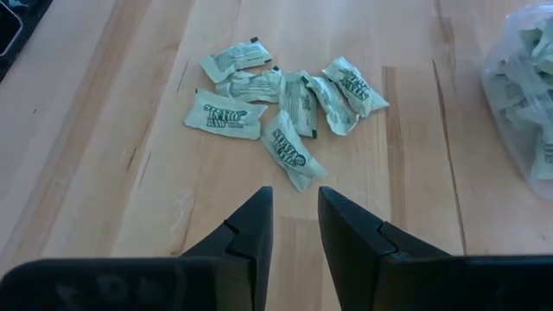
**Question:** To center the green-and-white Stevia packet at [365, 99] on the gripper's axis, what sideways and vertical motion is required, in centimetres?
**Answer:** Right by 5.6cm, up by 2.1cm.

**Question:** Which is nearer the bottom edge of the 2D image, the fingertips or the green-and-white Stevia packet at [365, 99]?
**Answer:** The fingertips.

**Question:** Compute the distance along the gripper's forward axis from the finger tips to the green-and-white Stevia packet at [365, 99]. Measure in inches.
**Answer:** 4.5in.

